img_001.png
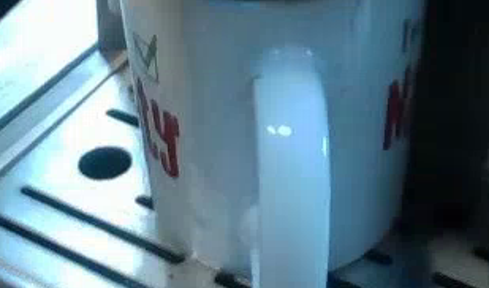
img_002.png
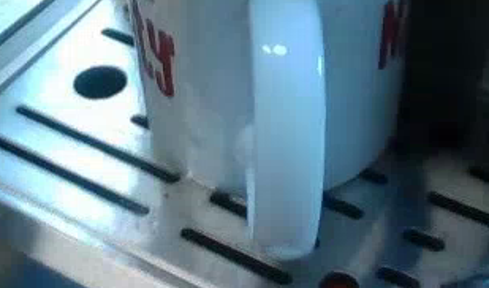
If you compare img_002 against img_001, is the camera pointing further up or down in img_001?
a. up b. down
a.

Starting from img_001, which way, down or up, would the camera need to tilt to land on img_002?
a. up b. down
b.

